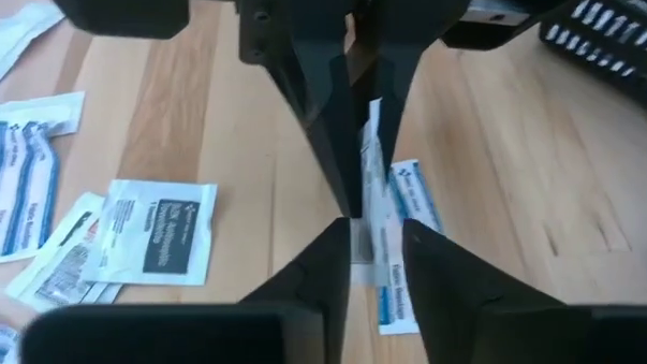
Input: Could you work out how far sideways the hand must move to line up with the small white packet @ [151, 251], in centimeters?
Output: Left 10.4cm
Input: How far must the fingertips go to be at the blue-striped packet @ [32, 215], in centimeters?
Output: 18.4cm
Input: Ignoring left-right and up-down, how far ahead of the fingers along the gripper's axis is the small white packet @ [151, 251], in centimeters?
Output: 4.7cm
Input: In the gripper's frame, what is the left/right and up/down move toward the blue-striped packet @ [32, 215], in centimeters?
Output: Left 17.1cm, then down 2.7cm
